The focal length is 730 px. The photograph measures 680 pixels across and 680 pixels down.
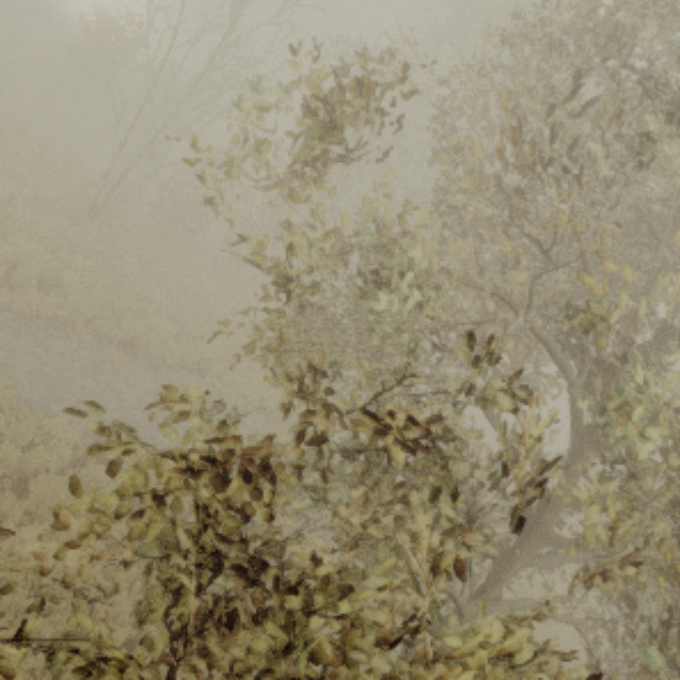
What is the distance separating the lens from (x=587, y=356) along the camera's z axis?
8403 mm

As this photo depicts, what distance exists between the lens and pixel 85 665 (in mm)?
3085

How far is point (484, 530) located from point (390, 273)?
3445mm

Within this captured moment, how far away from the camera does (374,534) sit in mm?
4595

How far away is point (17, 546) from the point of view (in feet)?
31.4

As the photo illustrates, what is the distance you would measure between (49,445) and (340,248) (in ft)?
20.3

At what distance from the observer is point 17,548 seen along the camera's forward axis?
959cm

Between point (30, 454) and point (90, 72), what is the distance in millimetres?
19042

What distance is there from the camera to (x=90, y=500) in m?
4.26

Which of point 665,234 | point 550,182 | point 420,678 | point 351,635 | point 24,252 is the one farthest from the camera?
point 24,252

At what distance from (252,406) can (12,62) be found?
15.5 metres

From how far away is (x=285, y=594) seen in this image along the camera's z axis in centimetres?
398

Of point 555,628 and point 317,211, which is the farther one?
point 555,628

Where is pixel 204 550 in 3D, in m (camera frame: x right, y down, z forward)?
(-0.64, 1.06, 4.12)

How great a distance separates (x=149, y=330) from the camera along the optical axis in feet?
55.2

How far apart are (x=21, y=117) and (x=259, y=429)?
1106cm

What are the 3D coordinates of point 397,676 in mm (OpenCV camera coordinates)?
(328, 1660, 3854)

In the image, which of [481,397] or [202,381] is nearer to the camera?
[481,397]

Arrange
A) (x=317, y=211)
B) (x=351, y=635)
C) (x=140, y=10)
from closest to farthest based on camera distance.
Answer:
(x=351, y=635) < (x=317, y=211) < (x=140, y=10)

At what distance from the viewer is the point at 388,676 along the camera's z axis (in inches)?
151

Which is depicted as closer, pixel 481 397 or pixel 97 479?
pixel 481 397

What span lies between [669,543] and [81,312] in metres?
13.6

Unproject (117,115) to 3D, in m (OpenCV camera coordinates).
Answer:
(-5.29, -5.65, 18.96)
